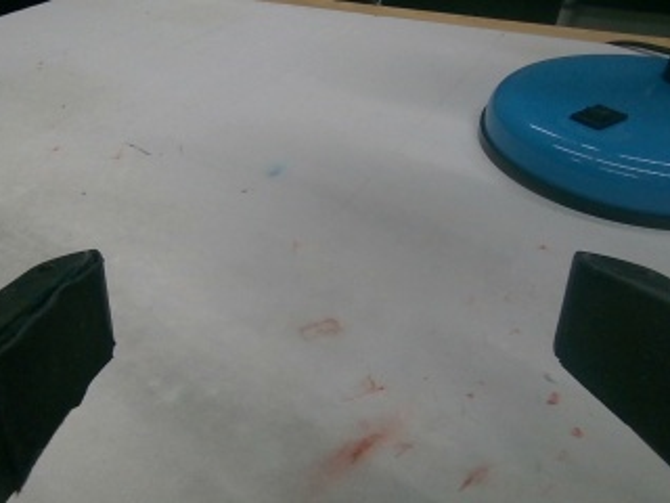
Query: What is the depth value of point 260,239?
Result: Close to 19.6 centimeters.
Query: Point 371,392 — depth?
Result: That's 14.3 centimeters.
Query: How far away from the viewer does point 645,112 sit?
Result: I'd estimate 22.8 centimeters.
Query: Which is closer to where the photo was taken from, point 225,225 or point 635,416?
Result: Going with point 635,416.
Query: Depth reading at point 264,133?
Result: Looks like 26.8 centimeters.
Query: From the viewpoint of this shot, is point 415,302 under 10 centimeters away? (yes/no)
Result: No.
